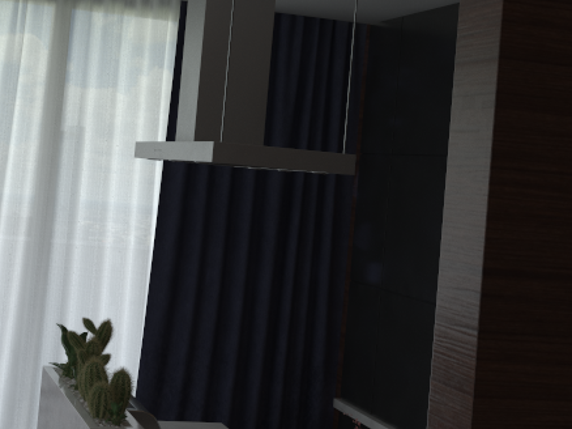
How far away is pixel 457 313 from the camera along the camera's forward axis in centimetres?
145

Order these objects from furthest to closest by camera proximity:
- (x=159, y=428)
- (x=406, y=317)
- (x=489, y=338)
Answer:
(x=406, y=317), (x=159, y=428), (x=489, y=338)

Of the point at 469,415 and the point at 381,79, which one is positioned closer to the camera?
the point at 469,415

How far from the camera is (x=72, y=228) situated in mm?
5245

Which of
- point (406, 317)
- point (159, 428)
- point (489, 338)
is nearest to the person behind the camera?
point (489, 338)

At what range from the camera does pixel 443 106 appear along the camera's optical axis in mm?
4803

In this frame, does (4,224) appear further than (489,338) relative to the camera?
Yes

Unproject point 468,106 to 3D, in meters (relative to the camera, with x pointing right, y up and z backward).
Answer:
(0.23, 0.14, -1.46)

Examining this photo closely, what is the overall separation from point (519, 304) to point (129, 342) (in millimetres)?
4107

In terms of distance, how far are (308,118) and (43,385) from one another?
1855 mm

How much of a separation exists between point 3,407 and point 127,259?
0.86 meters

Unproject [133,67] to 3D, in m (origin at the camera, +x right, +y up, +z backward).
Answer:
(-0.70, 0.68, -5.28)

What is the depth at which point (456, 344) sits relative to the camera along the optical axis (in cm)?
145

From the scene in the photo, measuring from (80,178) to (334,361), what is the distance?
59.7 inches

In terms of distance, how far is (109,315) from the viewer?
5.34 meters

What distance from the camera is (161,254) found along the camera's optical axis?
210 inches

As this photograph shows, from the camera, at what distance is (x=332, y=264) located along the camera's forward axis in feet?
18.5

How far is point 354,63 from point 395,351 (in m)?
1.41

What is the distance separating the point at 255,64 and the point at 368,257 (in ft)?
5.53

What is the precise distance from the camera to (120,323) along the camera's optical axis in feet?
17.5

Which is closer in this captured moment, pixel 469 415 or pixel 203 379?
pixel 469 415

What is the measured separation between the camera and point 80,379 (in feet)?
12.2

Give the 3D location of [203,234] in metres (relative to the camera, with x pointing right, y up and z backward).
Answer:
(-0.39, -0.09, -5.36)
